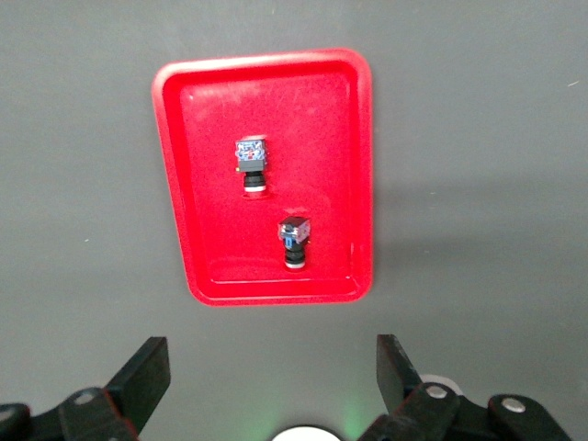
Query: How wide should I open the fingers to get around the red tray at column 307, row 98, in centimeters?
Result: ~26.5 cm
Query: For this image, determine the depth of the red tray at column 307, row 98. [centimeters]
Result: ~44.9 cm
